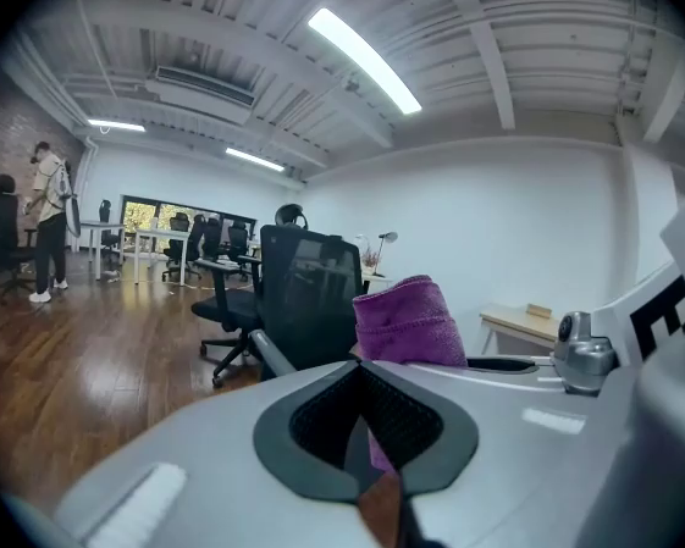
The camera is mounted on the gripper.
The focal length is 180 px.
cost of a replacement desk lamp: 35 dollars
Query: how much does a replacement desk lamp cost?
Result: a replacement desk lamp costs 35 dollars.
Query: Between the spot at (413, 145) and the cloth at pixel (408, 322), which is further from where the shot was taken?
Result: spot at (413, 145)
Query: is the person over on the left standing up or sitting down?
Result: the person is standing up.
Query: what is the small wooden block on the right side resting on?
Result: on a light wooden table
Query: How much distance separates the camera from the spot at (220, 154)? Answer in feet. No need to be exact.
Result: 11
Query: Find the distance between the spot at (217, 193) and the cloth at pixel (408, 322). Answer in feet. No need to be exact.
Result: 17
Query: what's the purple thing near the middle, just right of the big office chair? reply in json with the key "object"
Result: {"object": "cloth"}
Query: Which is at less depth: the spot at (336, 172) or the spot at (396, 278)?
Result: spot at (396, 278)
